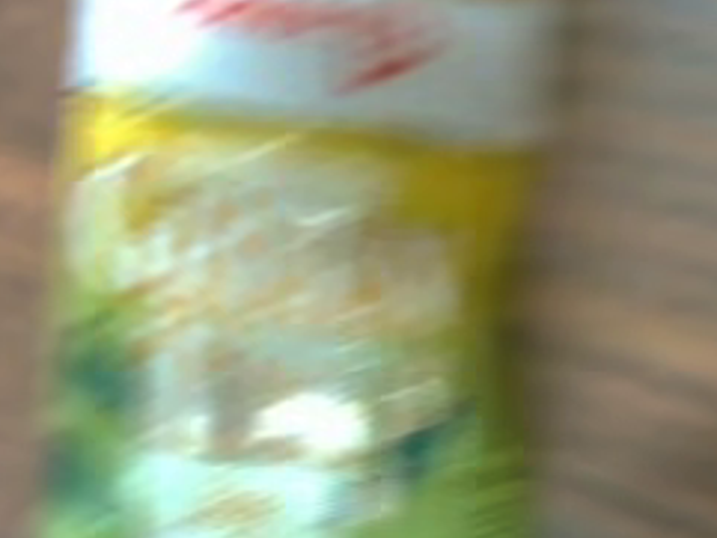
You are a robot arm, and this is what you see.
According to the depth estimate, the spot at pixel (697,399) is 15.1 centimetres from the camera.
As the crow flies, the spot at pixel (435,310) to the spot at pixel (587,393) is 4.1 centimetres.
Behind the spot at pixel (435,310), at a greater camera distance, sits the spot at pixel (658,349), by 2.4 centimetres.
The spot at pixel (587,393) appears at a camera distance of 15.4 centimetres.
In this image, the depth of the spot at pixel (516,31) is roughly 13.6 centimetres.
